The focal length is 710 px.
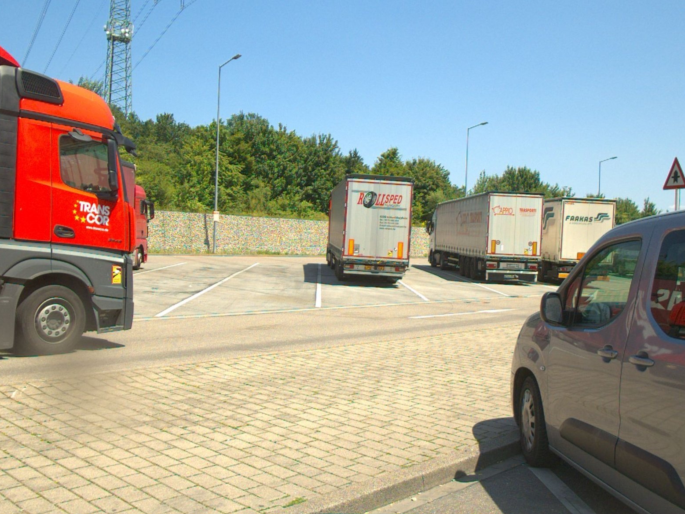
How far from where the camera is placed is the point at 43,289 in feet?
32.3

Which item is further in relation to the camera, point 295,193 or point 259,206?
point 295,193

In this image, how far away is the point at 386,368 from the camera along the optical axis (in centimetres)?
843

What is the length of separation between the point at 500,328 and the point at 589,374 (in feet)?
28.1

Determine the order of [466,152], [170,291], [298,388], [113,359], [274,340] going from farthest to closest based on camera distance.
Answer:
[466,152], [170,291], [274,340], [113,359], [298,388]

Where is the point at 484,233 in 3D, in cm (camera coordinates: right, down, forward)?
(647, -100, 3247)

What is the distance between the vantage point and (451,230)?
4057cm

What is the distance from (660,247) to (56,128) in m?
8.16

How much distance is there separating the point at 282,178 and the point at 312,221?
14.4 ft

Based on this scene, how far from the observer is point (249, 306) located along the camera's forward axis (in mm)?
18165

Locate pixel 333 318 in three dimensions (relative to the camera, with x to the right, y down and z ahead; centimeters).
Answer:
(-20, 130, 1567)

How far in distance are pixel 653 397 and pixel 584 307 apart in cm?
116

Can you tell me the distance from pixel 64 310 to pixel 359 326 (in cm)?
588

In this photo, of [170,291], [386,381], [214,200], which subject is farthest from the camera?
[214,200]

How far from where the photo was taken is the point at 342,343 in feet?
33.1

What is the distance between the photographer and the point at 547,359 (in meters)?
4.90

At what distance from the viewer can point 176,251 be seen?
46036 millimetres

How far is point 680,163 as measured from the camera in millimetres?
17108

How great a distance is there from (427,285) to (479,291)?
2320 mm

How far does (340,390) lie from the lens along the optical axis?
716cm

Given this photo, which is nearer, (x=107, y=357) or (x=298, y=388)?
(x=298, y=388)

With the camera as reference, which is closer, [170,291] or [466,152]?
[170,291]

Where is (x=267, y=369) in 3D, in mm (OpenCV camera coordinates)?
(-860, 1221, 8107)
